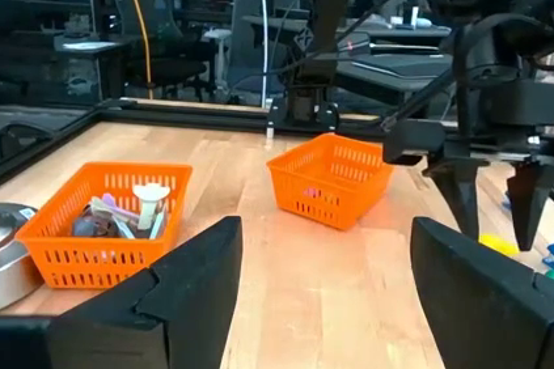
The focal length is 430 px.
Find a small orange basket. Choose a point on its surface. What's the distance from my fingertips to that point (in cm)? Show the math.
Where the fingertips would meet: pixel (324, 235), depth ~ 11.0 cm
Small orange basket: pixel (343, 195), depth ~ 45.1 cm
Forward = object depth - fingertip depth = 45.1 - 11.0 = 34.1 cm
Right of the fingertips ~ 5.2 cm
Down from the fingertips ~ 1.7 cm
Distance = sqrt(forward**2 + right**2 + down**2) = sqrt(34.1**2 + 5.2**2 + 1.7**2) = 34.5 cm
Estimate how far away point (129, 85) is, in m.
2.470
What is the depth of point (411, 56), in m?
1.191
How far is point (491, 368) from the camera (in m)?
0.071
